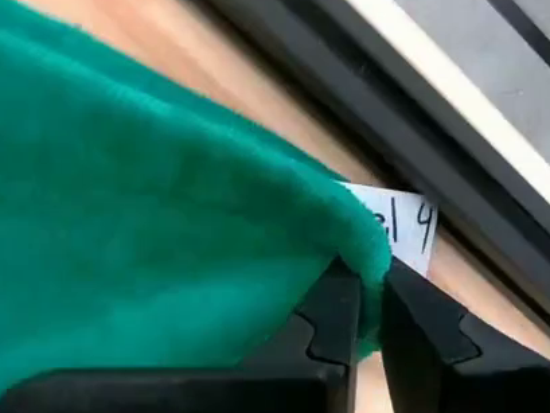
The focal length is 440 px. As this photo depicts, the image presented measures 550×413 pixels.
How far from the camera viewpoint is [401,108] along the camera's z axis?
0.103 meters

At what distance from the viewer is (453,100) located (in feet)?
0.350

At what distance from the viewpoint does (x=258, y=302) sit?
0.104 m

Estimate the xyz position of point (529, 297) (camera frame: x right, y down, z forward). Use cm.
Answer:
(7.7, 2.8, 12.3)

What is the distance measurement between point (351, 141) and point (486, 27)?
1.246 meters

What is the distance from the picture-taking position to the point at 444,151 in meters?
0.105

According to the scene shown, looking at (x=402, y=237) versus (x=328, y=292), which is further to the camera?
(x=402, y=237)

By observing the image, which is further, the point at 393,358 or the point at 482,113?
the point at 482,113

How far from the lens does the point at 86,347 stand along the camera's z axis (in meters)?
0.103

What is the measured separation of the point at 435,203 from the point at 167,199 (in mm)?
68

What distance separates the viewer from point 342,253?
0.330ft

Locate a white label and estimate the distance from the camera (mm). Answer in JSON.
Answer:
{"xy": [408, 221], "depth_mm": 115}

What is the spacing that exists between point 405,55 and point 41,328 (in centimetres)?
10.5

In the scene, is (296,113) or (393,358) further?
(296,113)

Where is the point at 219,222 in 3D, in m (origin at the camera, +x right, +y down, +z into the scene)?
(-0.013, 0.004, 0.107)

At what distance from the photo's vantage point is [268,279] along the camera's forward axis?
0.347ft

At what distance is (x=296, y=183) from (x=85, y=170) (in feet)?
0.154

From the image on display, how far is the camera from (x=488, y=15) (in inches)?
44.46
